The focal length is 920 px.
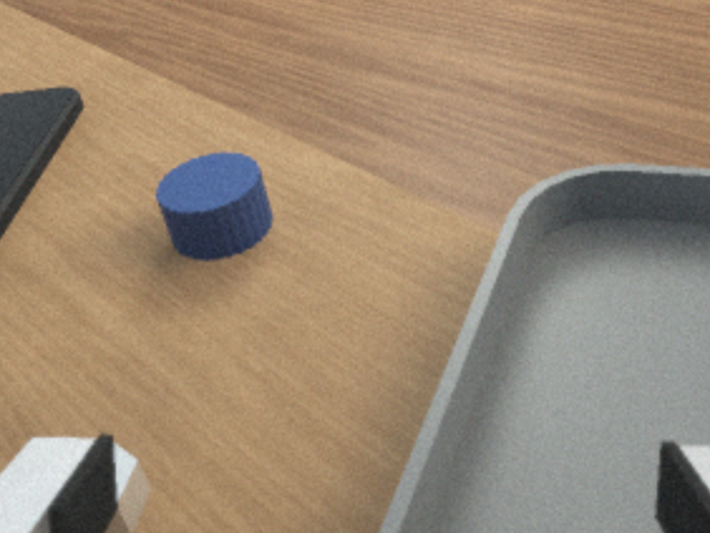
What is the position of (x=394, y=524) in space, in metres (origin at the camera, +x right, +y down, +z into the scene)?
(0.007, 0.044, 0.159)

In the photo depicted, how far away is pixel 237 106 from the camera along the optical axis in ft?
1.077

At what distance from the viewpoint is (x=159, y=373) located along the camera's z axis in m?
0.225

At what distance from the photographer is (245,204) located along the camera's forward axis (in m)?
0.252

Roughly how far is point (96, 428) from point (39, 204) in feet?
0.361

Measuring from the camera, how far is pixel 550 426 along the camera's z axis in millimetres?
188

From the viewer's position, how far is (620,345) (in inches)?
7.97

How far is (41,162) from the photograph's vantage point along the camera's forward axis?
30.9 centimetres

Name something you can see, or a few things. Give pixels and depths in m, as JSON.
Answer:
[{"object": "tray", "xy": [691, 350], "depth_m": 0.198}, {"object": "cap", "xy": [215, 207], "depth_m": 0.247}]

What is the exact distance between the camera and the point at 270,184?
28.3 centimetres

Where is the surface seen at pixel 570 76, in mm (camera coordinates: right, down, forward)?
(72, -64, 305)

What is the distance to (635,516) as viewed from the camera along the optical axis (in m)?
0.169
